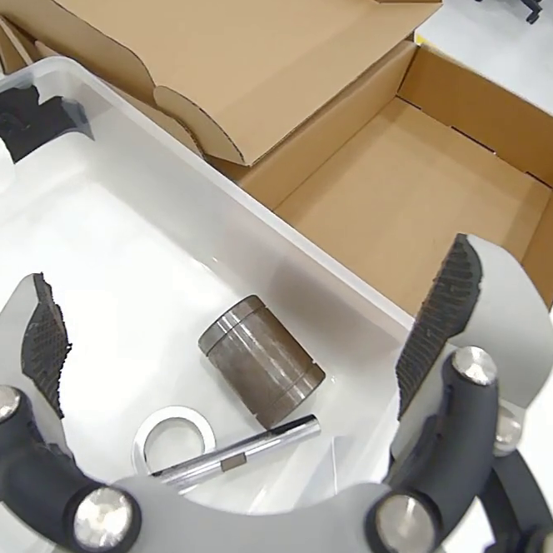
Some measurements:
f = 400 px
### I'd like to know which is nearer the camera: the rod or the cardboard box.
the rod

### gripper aperture needed for the cylinder, in m?
0.050 metres

### What is the distance between the camera and the bin, in m?
0.251 metres

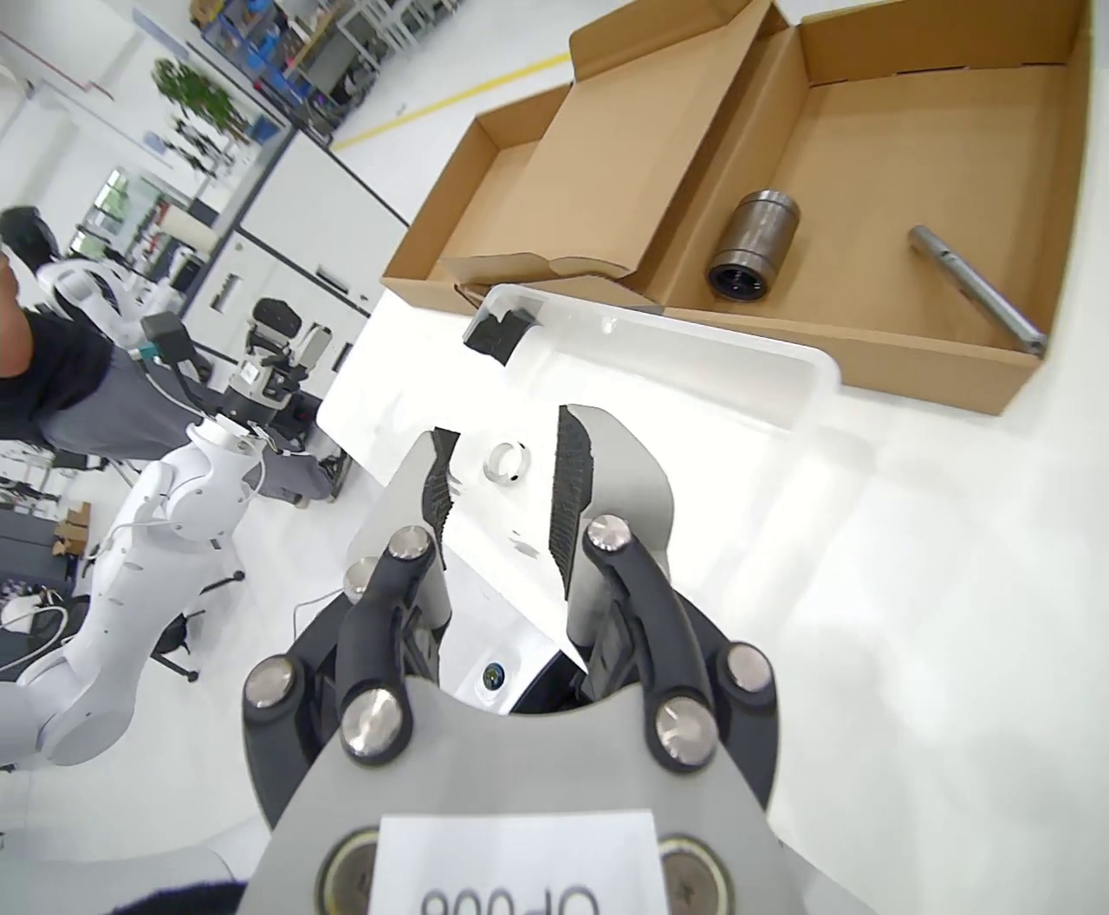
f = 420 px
### I'd like to know which is nearer the camera: the thin metal rod or the dark metal cylinder.
the thin metal rod

### gripper aperture needed for the dark metal cylinder, in m?
0.051 metres

### What is the distance between the camera and the black clip, in m?
0.409 metres

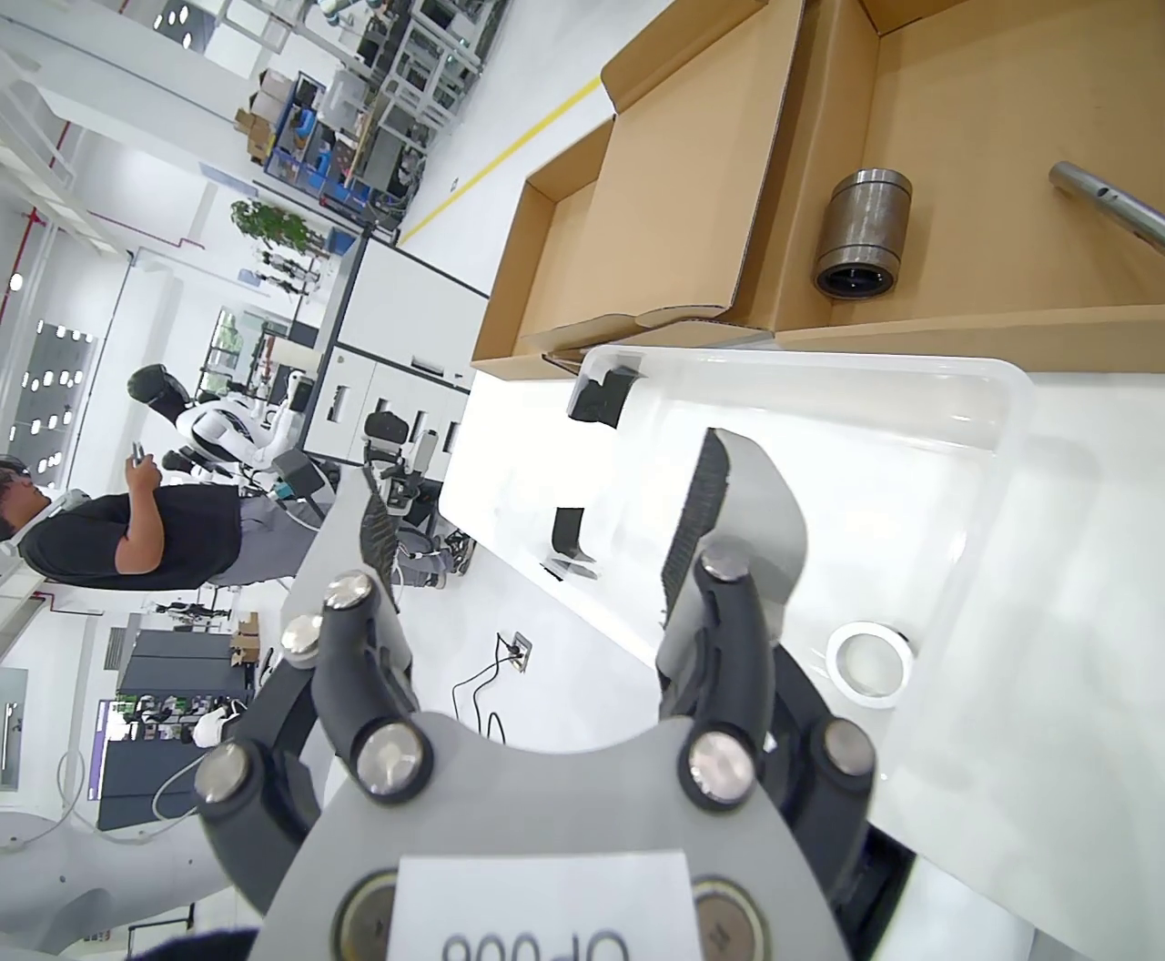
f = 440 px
### gripper aperture needed for the dark metal bushing, in m?
0.054 metres

### What is the distance between the camera and the dark metal bushing, in m?
0.277 metres

